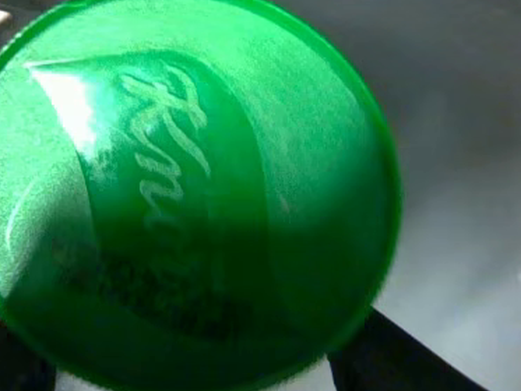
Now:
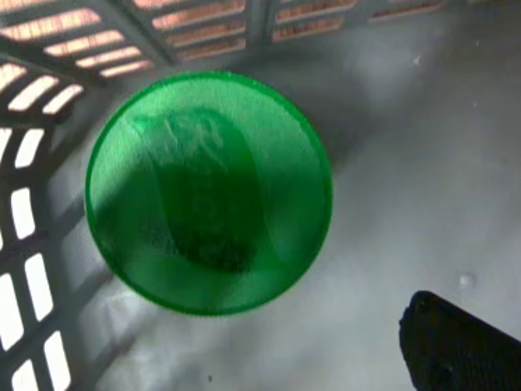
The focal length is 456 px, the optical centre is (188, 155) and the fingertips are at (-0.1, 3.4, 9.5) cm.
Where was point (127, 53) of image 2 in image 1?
out of view
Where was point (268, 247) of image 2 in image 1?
[273, 302]
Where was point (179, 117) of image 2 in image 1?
[125, 69]
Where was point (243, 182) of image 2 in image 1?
[238, 193]
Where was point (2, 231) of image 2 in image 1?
out of view
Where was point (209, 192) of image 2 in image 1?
[176, 205]
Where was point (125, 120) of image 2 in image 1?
[22, 67]
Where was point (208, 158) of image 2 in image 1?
[177, 146]
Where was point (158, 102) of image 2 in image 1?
[86, 36]
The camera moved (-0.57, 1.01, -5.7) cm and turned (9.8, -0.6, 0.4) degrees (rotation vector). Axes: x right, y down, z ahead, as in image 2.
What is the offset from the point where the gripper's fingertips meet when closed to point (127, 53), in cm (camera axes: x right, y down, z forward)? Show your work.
In image 1: out of view, so can't triangulate
Depth by eye ~ 16.1 cm
Right of the camera = (x - centre x) * depth / focal length = (127 - 188) * 16.1 / 456 = -2.2 cm
Down from the camera = (y - centre y) * depth / focal length = (53 - 155) * 16.1 / 456 = -3.6 cm
Offset = (right, down, depth) - fingertips = (-2.2, -3.6, 16.1) - (-0.1, 3.4, 9.5) = (-2.1, -7.0, 6.6) cm
Is that point where the fingertips would close? no
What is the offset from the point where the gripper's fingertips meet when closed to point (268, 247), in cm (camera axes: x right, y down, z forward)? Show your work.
In image 1: (273, 302)
Lens distortion: small
With the camera's turn undone = (273, 302) rotated by (-9.8, 0.6, -0.4) degrees = (286, 394)
Disparity in y = 394 - 247 = 147 px
Pixels from centre = 394 - 155 = 239 px
Depth = (focal length * move down - pixels from centre * move ahead) / disparity = (456 * 1.01 - 239 * (-5.7)) / 147 = (460.56 - (-1362.3)) / 147 = 1822.86 / 147 = 12.4 cm
Right of the camera = (x - centre x) * depth / focal length = (268 - 188) * 12.4 / 456 = 2.2 cm
Down from the camera = (y - centre y) * depth / focal length = (247 - 155) * 12.4 / 456 = 2.5 cm
Offset = (right, down, depth) - fingertips = (2.2, 2.5, 12.4) - (-0.1, 3.4, 9.5) = (2.3, -0.9, 2.9) cm
Is that point where the fingertips would close? no
